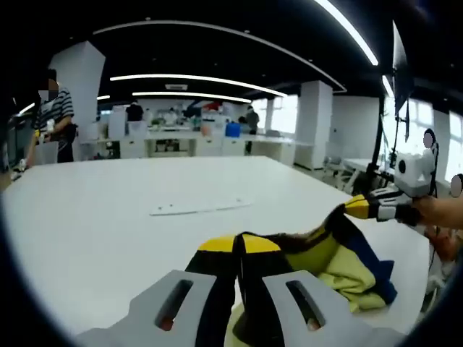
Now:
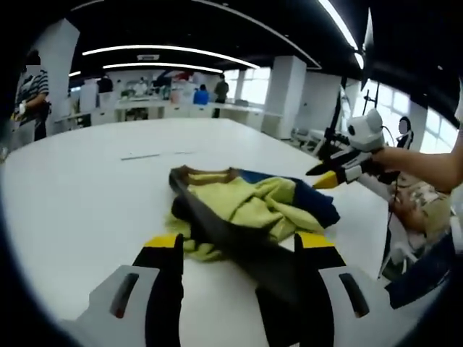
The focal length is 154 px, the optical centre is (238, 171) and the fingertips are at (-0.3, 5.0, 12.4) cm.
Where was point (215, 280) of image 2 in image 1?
out of view
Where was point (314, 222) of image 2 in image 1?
[375, 296]
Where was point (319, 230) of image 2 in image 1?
[381, 307]
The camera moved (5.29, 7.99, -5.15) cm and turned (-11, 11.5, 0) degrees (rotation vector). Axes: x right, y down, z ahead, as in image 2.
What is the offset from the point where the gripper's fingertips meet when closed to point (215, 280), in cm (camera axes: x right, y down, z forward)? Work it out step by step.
Same point in image 1: out of view, so can't triangulate
Estimated depth ≈ 14.0 cm
Right of the camera ≈ -2.5 cm
Down from the camera ≈ 12.4 cm
Offset = (right, down, depth) - fingertips = (-2.5, 12.4, 14.0) - (-0.3, 5.0, 12.4) = (-2.2, 7.4, 1.6) cm
Would closing now pinch that exact spot? no
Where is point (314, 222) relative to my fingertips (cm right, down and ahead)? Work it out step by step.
Same point in image 1: (375, 296)
Lens distortion: too large to triangulate
Estimated depth ≈ 21.0 cm
Right of the camera ≈ 11.9 cm
Down from the camera ≈ 8.0 cm
Offset = (right, down, depth) - fingertips = (11.9, 8.0, 21.0) - (-0.3, 5.0, 12.4) = (12.2, 3.0, 8.6) cm
Would closing now pinch that exact spot? no
